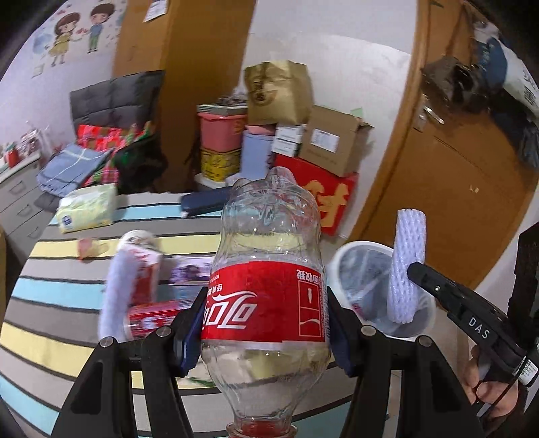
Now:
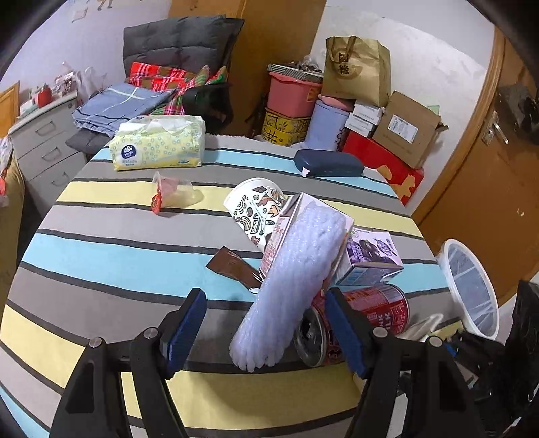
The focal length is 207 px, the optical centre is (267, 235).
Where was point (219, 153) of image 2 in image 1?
[126, 211]
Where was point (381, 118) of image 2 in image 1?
[303, 135]
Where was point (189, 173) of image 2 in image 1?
[104, 230]
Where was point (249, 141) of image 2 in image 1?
[151, 195]
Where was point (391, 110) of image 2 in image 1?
[311, 125]
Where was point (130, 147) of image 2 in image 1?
[67, 217]
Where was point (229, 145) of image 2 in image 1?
[136, 202]
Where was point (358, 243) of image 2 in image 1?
[184, 268]
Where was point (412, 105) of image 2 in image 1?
[330, 114]
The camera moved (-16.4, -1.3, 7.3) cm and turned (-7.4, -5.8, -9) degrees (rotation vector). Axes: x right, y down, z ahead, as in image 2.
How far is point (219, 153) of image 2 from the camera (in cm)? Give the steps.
Match in image 1: (126, 211)
Lens distortion: too large to triangulate
Estimated depth ~ 29.6 cm
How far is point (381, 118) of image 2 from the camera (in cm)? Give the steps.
Match in image 1: (303, 135)
Lens distortion: too large to triangulate
Estimated depth ~ 66.8 cm
